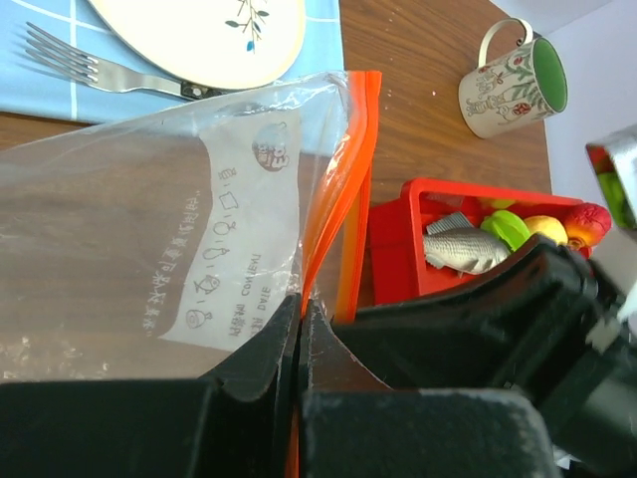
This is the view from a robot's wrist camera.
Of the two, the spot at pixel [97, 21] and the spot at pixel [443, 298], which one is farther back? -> The spot at pixel [97, 21].
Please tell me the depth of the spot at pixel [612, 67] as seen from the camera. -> 28.2 in.
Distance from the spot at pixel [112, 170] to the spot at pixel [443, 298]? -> 9.5 in.
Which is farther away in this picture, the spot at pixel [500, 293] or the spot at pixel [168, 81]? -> The spot at pixel [168, 81].
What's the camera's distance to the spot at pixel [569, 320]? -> 5.8 in.
